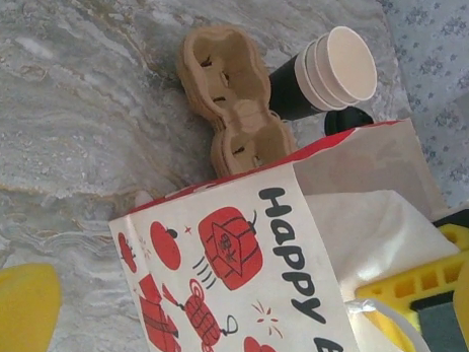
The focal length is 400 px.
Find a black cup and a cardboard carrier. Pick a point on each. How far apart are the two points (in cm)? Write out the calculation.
Black cup: pixel (289, 90), depth ≈ 47.3 cm
Cardboard carrier: pixel (231, 100), depth ≈ 45.6 cm
Gap across the image ≈ 6.9 cm
Depth gap = 47.3 - 45.6 = 1.7 cm
Straight-line distance = √(gap across the image² + depth gap²) = √(6.9² + 1.7²) = 7.1 cm
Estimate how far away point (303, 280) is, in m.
0.186
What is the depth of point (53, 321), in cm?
9.2
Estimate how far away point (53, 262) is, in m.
0.339
